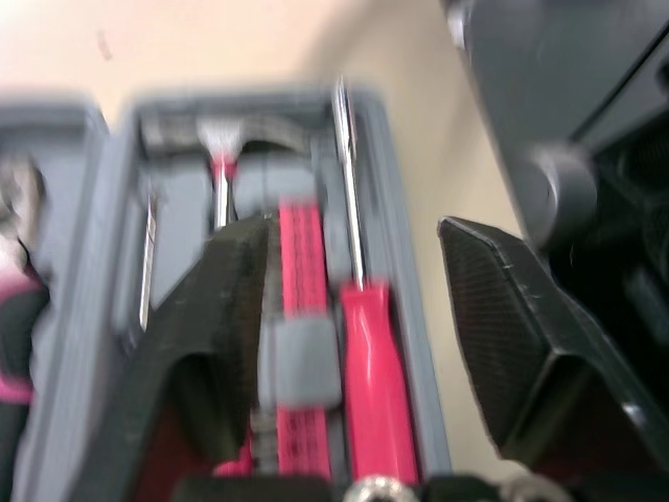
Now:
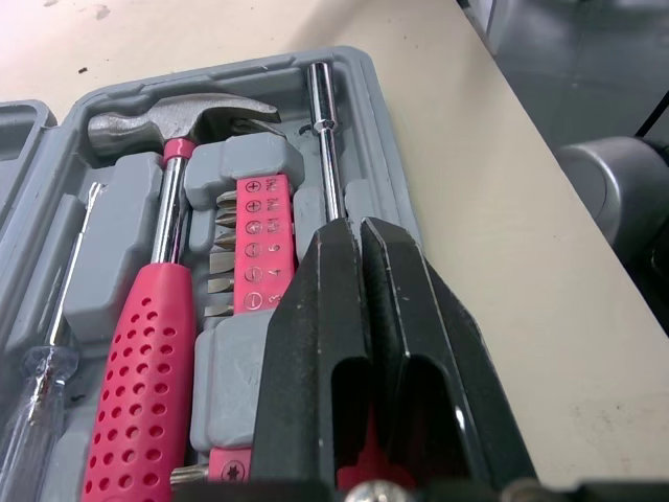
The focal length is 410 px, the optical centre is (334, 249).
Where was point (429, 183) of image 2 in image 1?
[432, 226]
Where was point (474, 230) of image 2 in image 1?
hidden
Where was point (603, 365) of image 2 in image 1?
hidden
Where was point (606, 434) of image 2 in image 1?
hidden
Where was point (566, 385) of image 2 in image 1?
hidden
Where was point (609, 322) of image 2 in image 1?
hidden
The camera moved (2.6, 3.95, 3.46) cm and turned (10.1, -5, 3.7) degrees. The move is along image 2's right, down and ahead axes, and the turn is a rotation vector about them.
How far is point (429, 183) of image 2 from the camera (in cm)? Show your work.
In image 1: (432, 226)
Lens distortion: small
With the camera's turn undone = (432, 226) rotated by (-10.1, 5, -3.7) degrees = (472, 291)
Shift in y = 291 - 183 = 108 px
Pixels from centre = 291 - 249 = 42 px
Depth = (focal length * move down - pixels from centre * move ahead) / shift = (410 * 3.95 - 42 * 3.46) / 108 = (1619.5 - 145.32) / 108 = 1474.18 / 108 = 13.6 cm
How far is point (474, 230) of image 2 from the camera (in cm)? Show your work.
In image 1: hidden, so can't triangulate
Depth ≈ 12.4 cm
